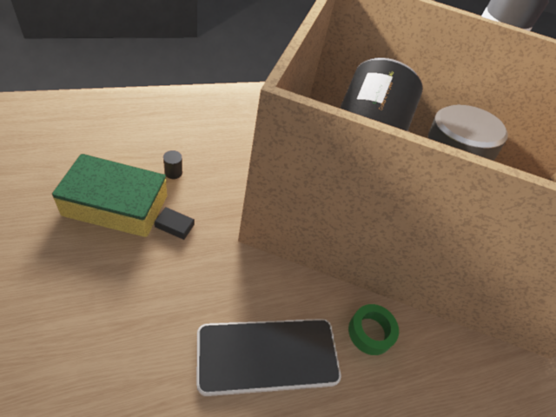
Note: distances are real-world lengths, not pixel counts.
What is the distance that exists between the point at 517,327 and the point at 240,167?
382 mm

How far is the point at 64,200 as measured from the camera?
451 mm

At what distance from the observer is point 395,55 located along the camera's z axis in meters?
0.53

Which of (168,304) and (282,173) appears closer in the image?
(282,173)

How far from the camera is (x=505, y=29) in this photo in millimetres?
467

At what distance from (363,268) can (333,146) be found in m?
0.17

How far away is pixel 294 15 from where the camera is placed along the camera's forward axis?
243.3 centimetres

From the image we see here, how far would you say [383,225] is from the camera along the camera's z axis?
395 mm

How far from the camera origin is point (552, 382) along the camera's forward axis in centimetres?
45.0

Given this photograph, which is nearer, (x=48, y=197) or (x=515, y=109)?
(x=48, y=197)

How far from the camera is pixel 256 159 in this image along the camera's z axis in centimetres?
38.4

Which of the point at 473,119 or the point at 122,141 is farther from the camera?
the point at 122,141

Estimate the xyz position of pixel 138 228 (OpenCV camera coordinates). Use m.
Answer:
(-0.157, 0.022, 0.466)

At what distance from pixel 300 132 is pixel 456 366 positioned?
307 millimetres

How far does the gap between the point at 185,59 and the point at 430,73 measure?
1694 millimetres

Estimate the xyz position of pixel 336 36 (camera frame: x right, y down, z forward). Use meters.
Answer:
(0.076, -0.223, 0.535)

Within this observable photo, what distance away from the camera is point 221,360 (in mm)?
401
